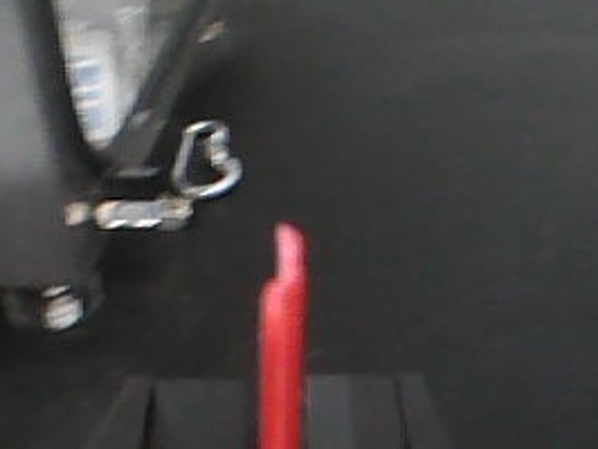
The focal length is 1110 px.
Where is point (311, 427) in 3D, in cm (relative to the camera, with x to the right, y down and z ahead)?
(0.1, 1.9, 10.5)

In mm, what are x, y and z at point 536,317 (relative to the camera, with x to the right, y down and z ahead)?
(122, 48, 576)

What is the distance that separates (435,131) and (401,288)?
0.592ft

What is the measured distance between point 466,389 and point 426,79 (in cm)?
34.1

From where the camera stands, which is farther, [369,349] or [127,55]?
[127,55]

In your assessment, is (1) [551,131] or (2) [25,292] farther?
(1) [551,131]

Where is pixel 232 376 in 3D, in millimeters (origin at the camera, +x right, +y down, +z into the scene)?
(-33, 75, 552)

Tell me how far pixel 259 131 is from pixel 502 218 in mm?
195

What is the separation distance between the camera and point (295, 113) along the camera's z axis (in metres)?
0.788

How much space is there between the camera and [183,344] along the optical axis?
1.891 ft

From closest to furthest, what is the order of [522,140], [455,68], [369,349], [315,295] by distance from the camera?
[369,349]
[315,295]
[522,140]
[455,68]

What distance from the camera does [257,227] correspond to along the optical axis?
665 millimetres

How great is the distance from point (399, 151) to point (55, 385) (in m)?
0.289

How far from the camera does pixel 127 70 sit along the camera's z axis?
71.6 cm

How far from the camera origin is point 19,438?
52.6 centimetres

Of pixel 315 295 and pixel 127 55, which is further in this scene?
pixel 127 55

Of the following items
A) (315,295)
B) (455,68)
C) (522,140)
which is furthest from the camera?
(455,68)

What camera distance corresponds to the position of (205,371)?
21.88 inches

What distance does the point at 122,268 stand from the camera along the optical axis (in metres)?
0.639

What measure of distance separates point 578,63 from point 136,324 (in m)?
0.409

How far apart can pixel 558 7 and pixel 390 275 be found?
390 millimetres

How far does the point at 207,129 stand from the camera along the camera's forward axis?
758 millimetres

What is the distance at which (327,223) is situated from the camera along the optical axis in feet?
2.179
